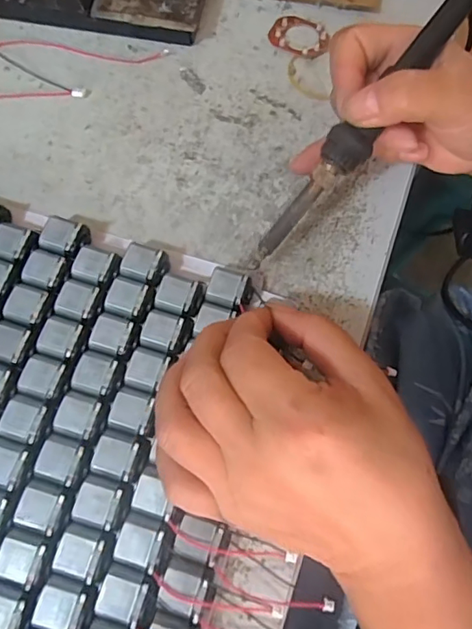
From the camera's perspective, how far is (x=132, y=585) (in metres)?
0.24

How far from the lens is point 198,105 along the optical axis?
1.007 feet

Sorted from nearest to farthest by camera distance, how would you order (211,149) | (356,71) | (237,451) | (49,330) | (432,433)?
(237,451), (356,71), (49,330), (211,149), (432,433)

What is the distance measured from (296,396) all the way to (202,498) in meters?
0.06

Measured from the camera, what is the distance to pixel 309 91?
30.7 centimetres

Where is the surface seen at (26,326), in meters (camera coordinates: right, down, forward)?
(-0.103, 0.004, 0.263)

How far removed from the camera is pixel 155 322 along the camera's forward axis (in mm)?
263

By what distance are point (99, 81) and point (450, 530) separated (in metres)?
0.30

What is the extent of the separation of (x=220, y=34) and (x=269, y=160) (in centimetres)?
10.2

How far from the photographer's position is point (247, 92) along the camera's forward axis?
308 mm

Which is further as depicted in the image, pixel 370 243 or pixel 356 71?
pixel 370 243

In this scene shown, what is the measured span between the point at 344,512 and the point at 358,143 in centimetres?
15.5

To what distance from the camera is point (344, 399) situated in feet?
0.66

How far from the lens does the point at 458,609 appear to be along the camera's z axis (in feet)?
0.68

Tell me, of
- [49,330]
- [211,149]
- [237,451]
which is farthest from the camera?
[211,149]

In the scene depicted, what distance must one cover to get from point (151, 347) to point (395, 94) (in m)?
0.17

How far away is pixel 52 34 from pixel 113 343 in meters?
0.21

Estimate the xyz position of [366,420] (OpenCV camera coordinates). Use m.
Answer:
(0.049, 0.039, 0.199)

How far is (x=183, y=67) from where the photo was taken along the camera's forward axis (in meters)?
0.31

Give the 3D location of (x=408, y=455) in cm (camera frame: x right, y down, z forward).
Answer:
(6.7, 5.3, 20.6)

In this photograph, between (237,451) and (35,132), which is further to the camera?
(35,132)

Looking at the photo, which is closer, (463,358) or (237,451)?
(237,451)

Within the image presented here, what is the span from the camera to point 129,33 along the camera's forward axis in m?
0.32
